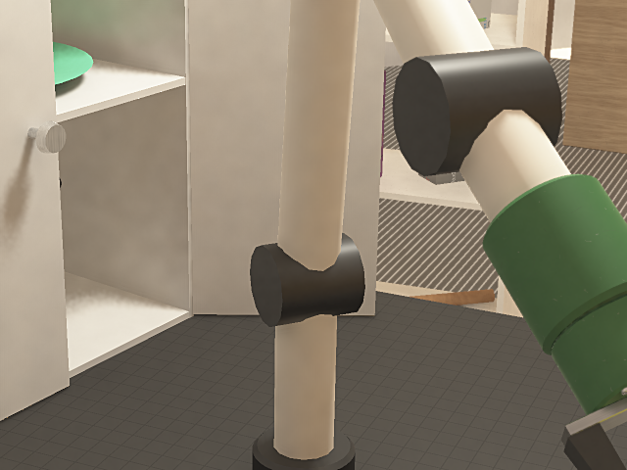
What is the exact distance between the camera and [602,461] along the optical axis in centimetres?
62.9

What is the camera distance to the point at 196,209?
136.7cm

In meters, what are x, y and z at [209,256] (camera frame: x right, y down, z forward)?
(-0.107, 0.022, 1.385)

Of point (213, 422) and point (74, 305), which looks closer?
point (213, 422)

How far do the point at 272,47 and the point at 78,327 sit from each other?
341 millimetres

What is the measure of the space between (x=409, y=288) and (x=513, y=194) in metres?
1.936

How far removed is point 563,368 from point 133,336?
2.458 feet

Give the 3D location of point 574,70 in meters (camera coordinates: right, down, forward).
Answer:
(0.850, -0.534, 4.415)

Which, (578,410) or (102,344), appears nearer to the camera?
(578,410)

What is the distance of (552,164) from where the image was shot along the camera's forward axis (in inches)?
27.24

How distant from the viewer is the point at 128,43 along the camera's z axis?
1347mm

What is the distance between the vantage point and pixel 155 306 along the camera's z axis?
141.3cm

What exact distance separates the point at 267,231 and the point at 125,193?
15.7 cm

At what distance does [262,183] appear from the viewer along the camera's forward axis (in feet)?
4.460

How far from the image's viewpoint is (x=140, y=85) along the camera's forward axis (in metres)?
1.283

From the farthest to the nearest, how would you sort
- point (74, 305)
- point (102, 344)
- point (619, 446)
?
point (74, 305) → point (102, 344) → point (619, 446)

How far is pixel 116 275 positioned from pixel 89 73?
0.786ft

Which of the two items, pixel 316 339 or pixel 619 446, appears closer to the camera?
pixel 316 339

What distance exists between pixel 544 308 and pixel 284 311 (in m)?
0.376

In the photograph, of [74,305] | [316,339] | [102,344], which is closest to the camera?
[316,339]

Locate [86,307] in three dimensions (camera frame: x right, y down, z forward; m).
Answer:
(-0.235, 0.076, 1.408)

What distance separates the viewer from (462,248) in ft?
11.839

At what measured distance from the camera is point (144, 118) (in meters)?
1.364
